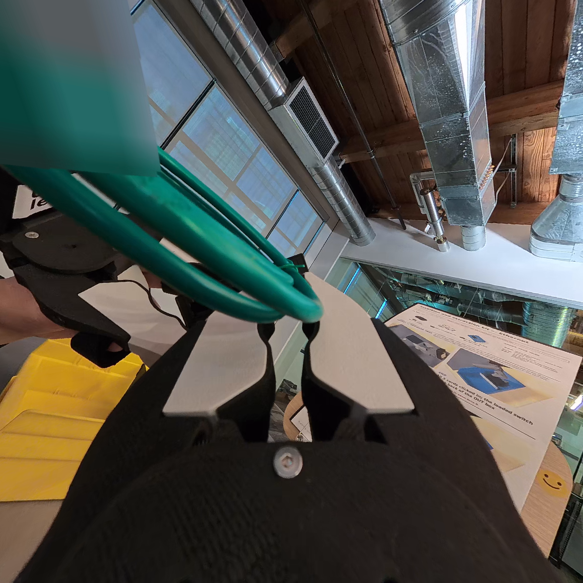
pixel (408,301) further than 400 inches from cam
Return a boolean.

false

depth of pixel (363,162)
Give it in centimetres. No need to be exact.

330 centimetres

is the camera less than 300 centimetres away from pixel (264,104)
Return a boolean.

true

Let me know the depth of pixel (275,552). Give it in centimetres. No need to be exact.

4 centimetres

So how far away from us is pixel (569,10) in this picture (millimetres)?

1450 millimetres

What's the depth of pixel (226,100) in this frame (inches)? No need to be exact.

107 inches

